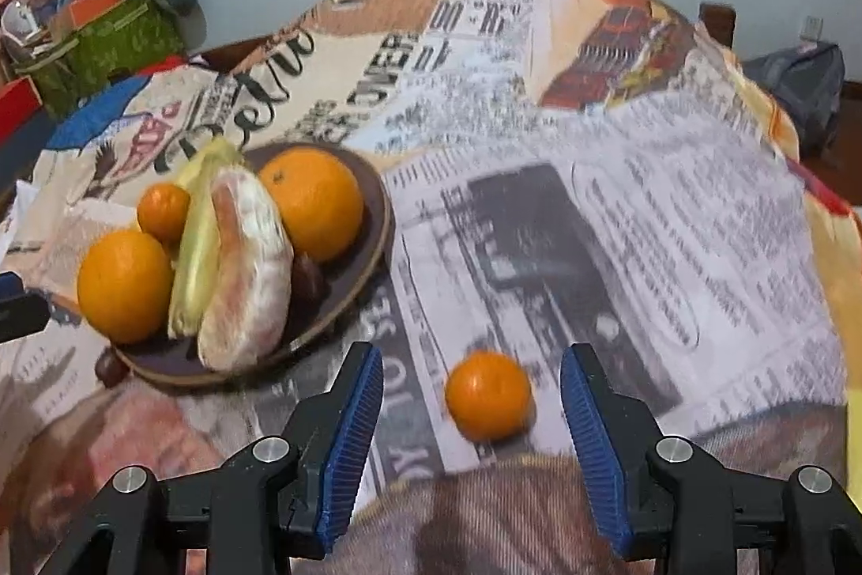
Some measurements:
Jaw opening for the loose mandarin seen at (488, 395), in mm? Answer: About 34 millimetres.
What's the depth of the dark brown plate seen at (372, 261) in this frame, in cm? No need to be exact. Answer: About 24 centimetres.
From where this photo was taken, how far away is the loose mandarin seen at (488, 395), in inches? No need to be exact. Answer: About 7 inches.
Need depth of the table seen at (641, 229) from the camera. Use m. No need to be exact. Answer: About 0.27 metres.
